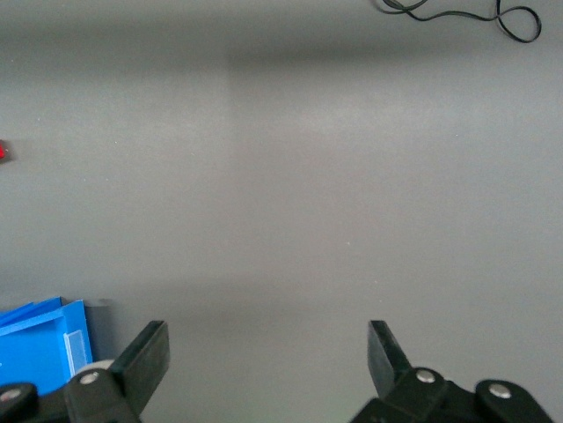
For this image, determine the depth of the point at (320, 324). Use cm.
I'd say 63.5 cm.
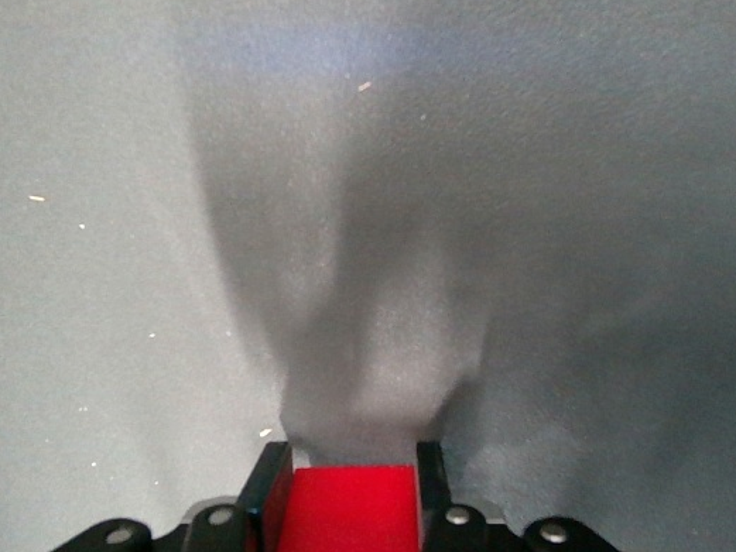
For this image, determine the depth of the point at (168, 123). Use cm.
I'd say 12.2 cm.
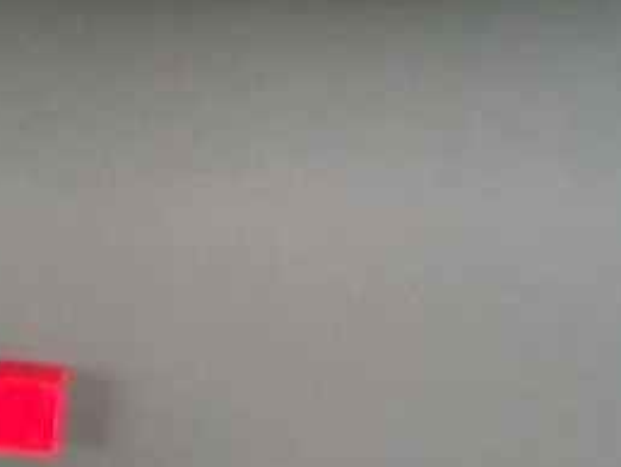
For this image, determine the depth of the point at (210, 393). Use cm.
I'd say 46.1 cm.
